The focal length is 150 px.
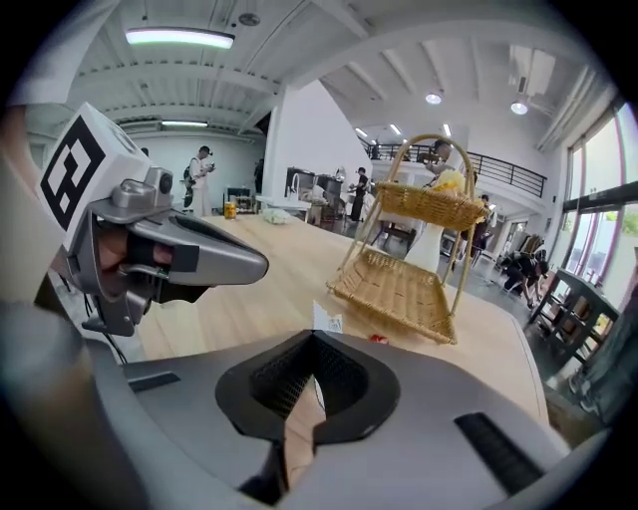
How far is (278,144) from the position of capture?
1948 mm

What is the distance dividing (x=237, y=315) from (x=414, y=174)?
21.256 ft

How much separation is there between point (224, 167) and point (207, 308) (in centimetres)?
502.9

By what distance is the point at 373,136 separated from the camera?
5.30m

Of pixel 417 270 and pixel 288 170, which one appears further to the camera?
pixel 288 170

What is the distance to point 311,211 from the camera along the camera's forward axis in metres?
2.67

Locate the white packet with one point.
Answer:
(327, 321)

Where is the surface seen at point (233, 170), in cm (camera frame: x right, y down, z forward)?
(-248.6, -258.8, 384.5)

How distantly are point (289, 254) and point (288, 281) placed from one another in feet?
0.49

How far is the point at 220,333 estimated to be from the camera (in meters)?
0.18

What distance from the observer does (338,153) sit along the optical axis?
328.6 centimetres

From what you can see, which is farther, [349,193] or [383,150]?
[383,150]

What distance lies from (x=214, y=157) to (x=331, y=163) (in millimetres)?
3310

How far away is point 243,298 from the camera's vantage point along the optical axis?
0.833 ft

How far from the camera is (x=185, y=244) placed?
0.08 metres

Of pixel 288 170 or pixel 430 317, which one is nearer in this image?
pixel 430 317

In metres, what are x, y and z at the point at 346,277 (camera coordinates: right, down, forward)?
(0.061, 0.043, 0.304)

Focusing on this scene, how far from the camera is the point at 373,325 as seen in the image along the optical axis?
0.24 m
